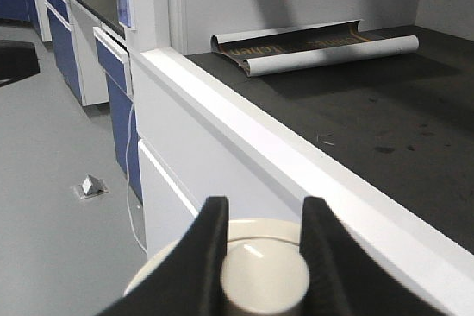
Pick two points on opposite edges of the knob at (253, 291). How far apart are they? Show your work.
True size ≈ 1.5 cm
Edges: (223, 291), (305, 292)
Size in pixels = √((305 − 223)² + (292 − 291)²) = 82 px
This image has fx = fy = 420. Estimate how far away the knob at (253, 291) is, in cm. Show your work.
Depth = focal length × true size / size in pixels = 420 × 1.5 / 82 = 7.7 cm
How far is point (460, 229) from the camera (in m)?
0.42
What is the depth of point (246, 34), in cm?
90.8
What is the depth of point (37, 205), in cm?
175.7
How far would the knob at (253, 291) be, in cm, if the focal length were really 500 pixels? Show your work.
Depth = focal length × true size / size in pixels = 500 × 1.5 / 82 = 9.1 cm
